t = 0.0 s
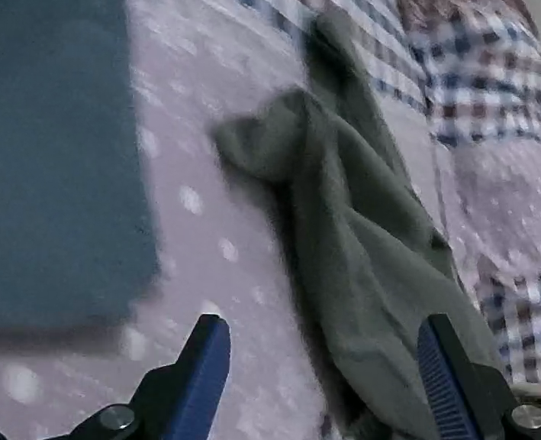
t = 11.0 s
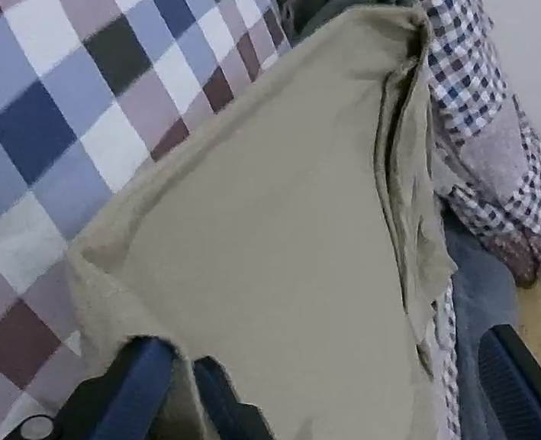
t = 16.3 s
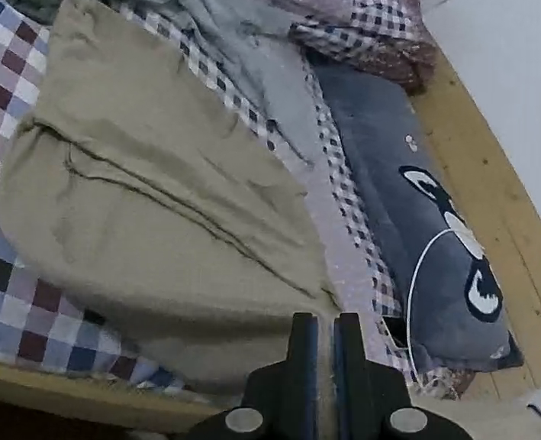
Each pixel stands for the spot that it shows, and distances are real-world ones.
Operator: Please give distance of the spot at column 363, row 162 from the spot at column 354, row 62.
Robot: 38.7cm.
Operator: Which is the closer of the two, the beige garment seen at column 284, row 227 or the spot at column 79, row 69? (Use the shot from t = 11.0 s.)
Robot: The spot at column 79, row 69.
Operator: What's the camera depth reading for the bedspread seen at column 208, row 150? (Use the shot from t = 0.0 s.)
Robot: 19.5cm.
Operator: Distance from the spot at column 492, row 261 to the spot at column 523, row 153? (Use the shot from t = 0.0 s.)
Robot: 18.7cm.
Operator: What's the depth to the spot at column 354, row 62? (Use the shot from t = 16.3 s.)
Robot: 138.1cm.
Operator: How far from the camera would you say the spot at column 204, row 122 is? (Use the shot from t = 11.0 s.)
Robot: 20.6cm.
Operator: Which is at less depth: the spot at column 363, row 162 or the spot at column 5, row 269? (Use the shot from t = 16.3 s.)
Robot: The spot at column 5, row 269.
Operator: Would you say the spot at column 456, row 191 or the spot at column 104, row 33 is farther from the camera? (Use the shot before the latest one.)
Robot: The spot at column 456, row 191.
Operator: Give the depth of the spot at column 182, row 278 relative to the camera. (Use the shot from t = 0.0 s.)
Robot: 16.5cm.
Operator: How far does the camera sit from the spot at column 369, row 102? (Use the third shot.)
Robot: 134.8cm.
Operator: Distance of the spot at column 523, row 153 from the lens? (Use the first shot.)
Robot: 68.8cm.
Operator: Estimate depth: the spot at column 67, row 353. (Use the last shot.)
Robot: 37.4cm.
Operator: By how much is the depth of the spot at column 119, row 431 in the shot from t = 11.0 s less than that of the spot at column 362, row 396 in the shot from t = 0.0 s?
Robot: 17.7cm.
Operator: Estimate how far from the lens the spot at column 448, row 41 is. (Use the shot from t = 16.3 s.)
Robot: 167.7cm.
